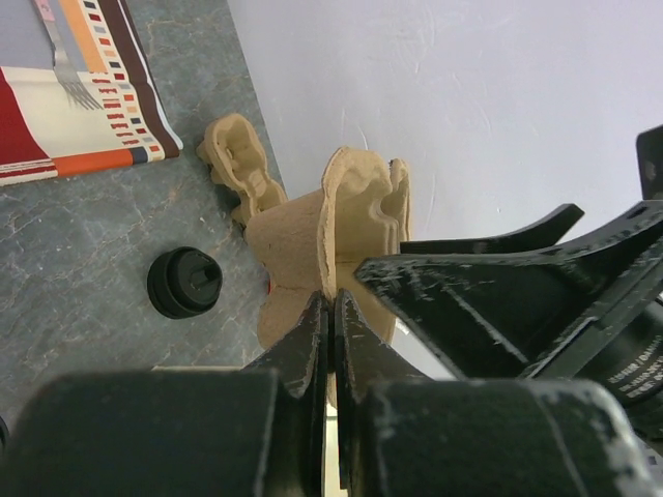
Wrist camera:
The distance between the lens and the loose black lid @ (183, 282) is forty-nine centimetres.
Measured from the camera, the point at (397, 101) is seventy centimetres away.
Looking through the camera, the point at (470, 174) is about sixty-nine centimetres away.
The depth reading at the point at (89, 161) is forty-four centimetres.
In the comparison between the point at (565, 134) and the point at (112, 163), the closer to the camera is the point at (112, 163).
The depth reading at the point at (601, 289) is fifteen centimetres.
